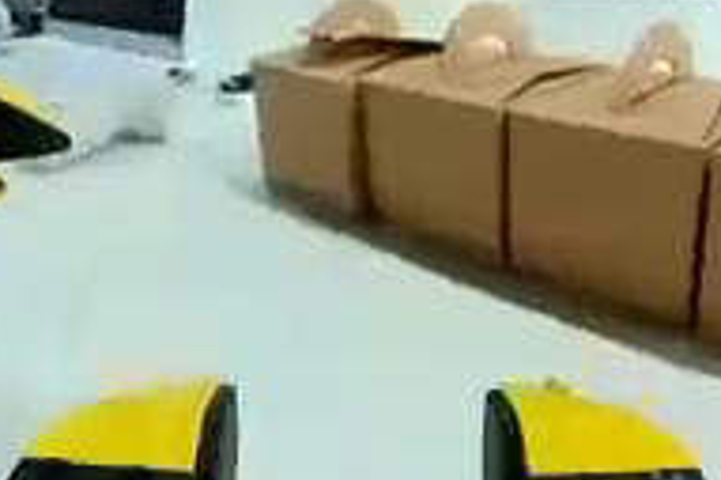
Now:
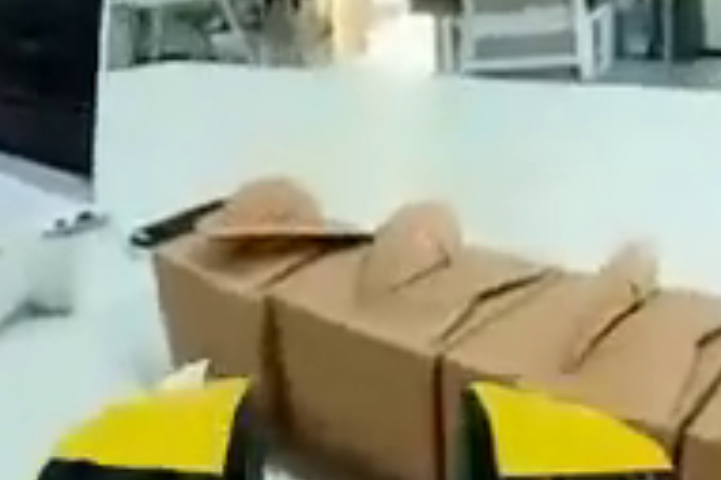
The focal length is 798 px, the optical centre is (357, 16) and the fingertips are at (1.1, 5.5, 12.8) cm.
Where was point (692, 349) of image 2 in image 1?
[719, 105]
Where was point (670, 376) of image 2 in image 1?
[699, 119]
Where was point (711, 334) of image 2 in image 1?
out of view
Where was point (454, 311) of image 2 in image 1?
[519, 82]
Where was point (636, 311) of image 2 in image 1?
[673, 85]
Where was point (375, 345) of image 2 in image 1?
[452, 106]
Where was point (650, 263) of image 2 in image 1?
[684, 44]
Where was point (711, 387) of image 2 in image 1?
out of view
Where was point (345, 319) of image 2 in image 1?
[425, 88]
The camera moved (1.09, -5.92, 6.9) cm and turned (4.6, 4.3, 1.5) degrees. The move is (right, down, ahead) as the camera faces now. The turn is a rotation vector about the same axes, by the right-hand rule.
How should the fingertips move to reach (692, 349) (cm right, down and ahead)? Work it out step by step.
Match in image 1: (719, 105)
Lens distortion: too large to triangulate
Depth: about 24.6 cm
Right of the camera: about 11.8 cm
Down from the camera: about 11.8 cm
Offset = (right, down, depth) - fingertips = (11.8, 11.8, 24.6) - (1.1, 5.5, 12.8) = (10.7, 6.3, 11.8) cm
Between the fingers? no
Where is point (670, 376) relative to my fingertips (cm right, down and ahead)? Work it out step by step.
Match in image 1: (699, 119)
Lens distortion: too large to triangulate
Depth: about 23.6 cm
Right of the camera: about 10.6 cm
Down from the camera: about 12.2 cm
Offset = (right, down, depth) - fingertips = (10.6, 12.2, 23.6) - (1.1, 5.5, 12.8) = (9.5, 6.7, 10.8) cm
Between the fingers? no
